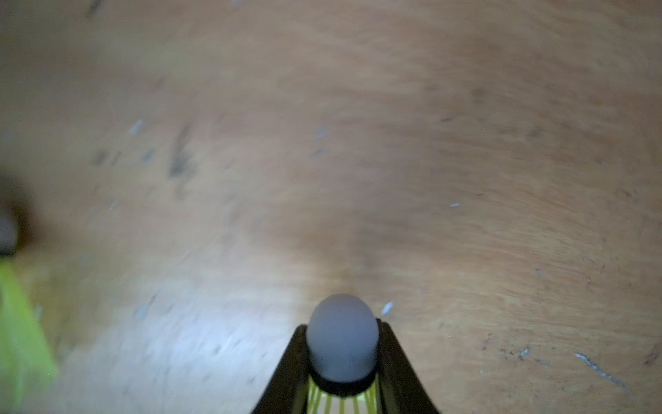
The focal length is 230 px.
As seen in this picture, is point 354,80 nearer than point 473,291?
Yes

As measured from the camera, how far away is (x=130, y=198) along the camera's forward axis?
11.7 cm

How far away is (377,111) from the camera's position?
0.132m

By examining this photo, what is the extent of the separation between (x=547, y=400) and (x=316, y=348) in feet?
0.681

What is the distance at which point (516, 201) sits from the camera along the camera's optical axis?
0.492 feet

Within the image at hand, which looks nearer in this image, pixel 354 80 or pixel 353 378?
pixel 353 378

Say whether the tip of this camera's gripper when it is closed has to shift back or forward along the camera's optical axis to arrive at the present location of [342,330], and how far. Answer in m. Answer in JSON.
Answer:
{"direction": "back", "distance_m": 0.019}

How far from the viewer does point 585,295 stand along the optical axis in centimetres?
16.5

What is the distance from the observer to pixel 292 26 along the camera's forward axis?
0.398ft

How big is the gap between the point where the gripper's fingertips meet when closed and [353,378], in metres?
0.028

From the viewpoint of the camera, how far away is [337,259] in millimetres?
136

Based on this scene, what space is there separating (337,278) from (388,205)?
0.050 meters

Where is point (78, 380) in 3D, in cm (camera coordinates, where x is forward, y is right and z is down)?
(12.2, -13.4, 8.6)

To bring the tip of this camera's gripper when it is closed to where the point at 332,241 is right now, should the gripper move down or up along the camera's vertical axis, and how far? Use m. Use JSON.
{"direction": "up", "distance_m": 0.031}

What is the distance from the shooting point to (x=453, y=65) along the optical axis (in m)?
0.136

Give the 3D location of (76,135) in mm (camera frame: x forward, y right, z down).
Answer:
(112, -123, -32)

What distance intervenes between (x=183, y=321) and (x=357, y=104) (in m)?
0.147

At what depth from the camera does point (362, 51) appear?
128 mm

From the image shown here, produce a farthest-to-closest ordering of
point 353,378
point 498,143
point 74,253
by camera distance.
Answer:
point 498,143
point 74,253
point 353,378

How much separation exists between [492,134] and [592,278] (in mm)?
125

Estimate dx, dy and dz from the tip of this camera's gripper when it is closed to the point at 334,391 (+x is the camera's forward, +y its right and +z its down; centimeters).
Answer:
(-2.8, 0.0, -0.1)

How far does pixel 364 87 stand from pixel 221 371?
0.560 feet

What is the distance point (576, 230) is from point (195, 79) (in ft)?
0.828

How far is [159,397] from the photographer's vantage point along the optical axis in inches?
5.07

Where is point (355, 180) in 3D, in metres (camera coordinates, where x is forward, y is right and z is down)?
(0.133, 0.013, -0.014)

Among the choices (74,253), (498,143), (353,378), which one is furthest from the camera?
(498,143)

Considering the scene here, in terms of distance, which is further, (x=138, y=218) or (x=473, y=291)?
(x=473, y=291)
